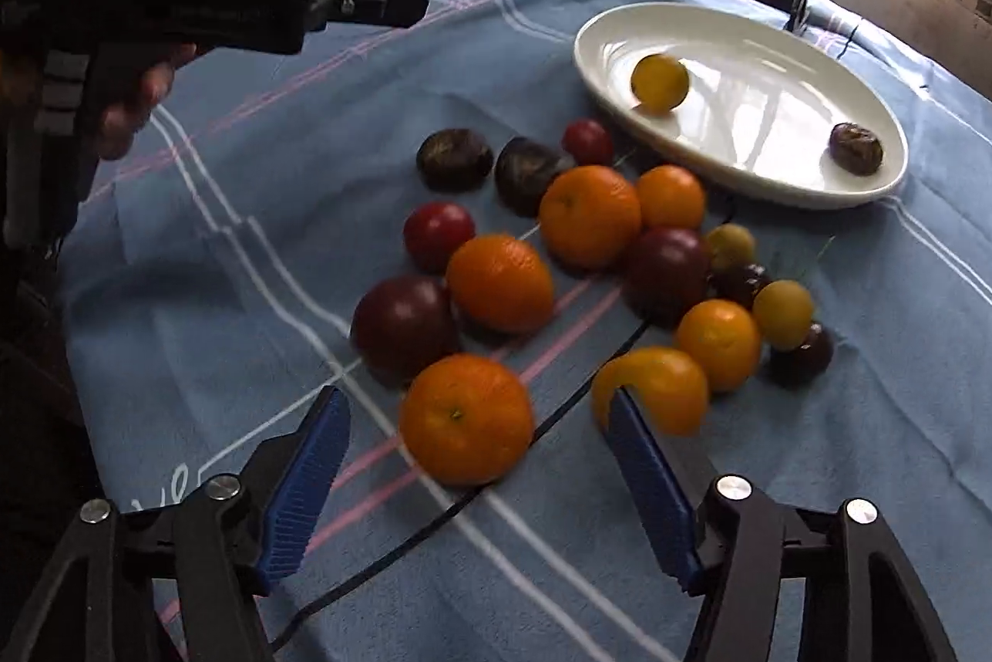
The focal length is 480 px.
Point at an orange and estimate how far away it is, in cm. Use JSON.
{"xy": [467, 413], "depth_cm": 14.1}
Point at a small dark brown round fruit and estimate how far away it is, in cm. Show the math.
Pixel: (454, 158)
Endpoints: (416, 160), (492, 160)
Size in the image = 492 - 416 = 76 px
True size ~ 4.1 cm
Distance = focal length * true size / size in the image = 480 * 4.1 / 76 = 25.9 cm
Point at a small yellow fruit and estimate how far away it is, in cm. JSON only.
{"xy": [660, 79], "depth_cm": 25.6}
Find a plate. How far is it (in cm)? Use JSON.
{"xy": [762, 106], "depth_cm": 29.4}
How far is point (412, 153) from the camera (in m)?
0.273
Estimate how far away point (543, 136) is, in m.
0.279
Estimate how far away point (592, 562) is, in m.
0.133
